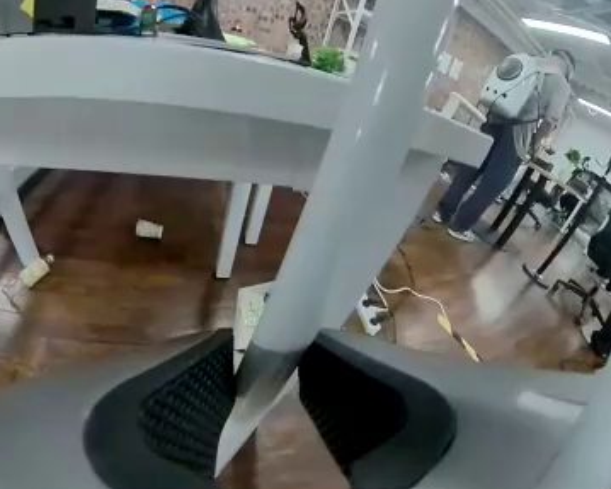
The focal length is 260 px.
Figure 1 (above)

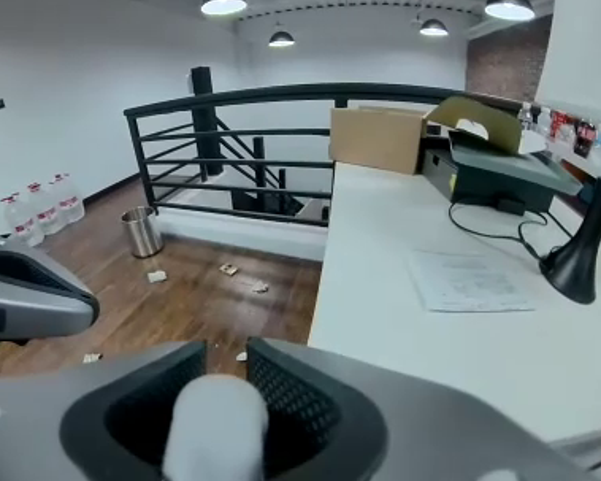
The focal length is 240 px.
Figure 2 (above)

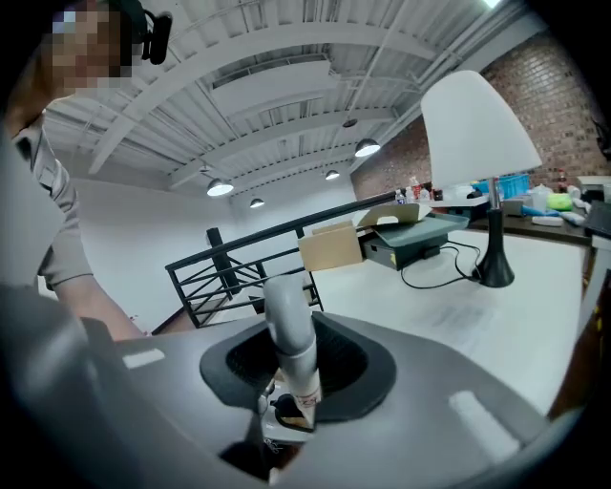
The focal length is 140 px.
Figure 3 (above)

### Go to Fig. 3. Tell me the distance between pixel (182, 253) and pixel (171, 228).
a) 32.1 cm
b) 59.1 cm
b) 59.1 cm

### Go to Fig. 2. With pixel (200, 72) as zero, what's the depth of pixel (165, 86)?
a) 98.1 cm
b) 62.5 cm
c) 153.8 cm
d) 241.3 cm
a) 98.1 cm

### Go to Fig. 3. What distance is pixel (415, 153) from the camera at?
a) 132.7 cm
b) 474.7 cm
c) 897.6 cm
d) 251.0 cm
d) 251.0 cm

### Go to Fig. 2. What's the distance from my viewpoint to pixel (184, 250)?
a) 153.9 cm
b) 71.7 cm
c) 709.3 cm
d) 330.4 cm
a) 153.9 cm

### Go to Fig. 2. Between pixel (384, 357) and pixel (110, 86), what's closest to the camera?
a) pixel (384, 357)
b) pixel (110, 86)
a) pixel (384, 357)

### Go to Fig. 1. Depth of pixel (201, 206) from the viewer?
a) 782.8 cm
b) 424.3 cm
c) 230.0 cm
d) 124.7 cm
d) 124.7 cm

